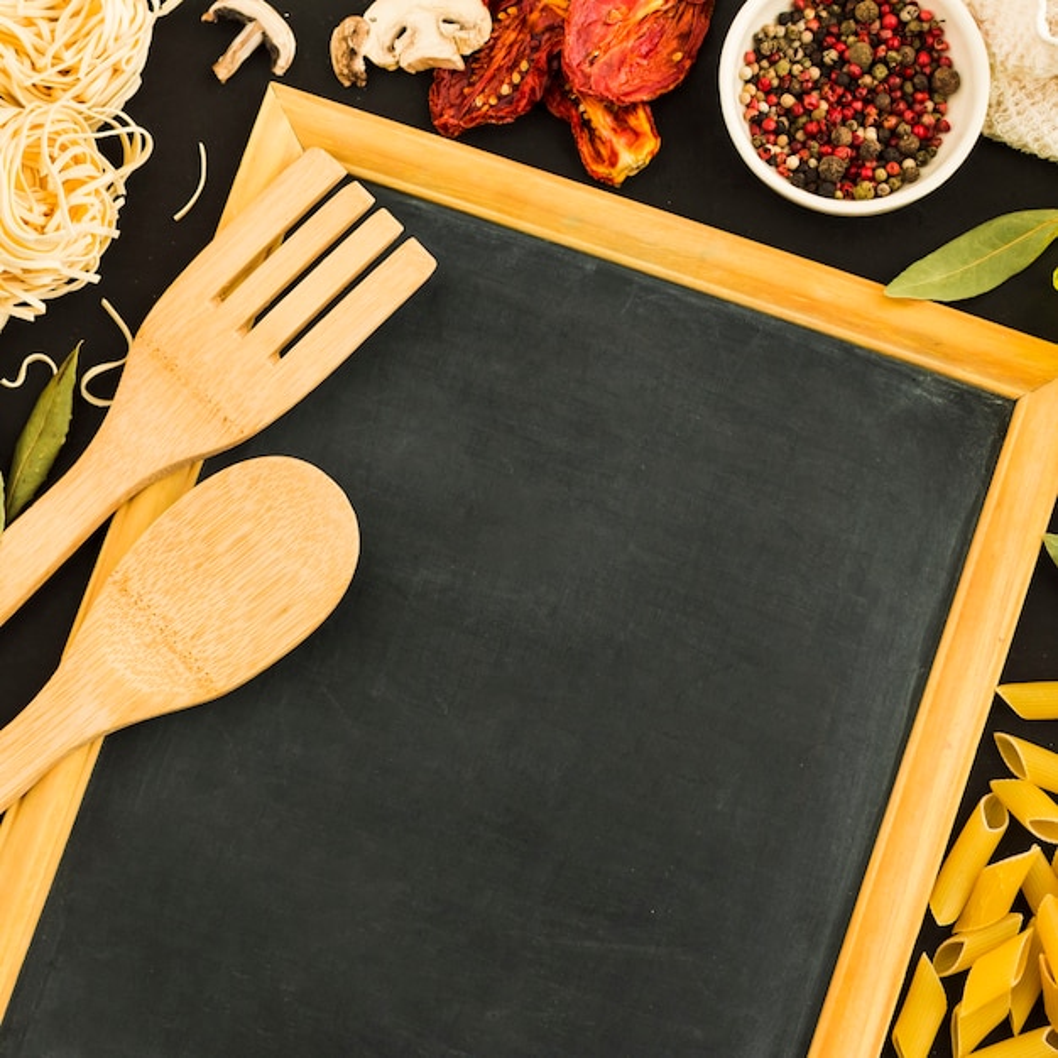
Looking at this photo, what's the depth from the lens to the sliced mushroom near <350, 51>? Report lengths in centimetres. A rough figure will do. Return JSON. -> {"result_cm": 58}
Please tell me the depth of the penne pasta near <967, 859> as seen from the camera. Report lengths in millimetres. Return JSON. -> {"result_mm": 560}
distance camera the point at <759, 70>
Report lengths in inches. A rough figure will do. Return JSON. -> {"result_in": 22}
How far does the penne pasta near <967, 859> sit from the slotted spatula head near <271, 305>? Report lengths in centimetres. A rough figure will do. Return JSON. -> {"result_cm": 31}
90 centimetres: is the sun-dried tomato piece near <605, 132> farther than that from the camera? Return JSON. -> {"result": false}
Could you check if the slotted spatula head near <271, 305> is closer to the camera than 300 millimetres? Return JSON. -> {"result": false}
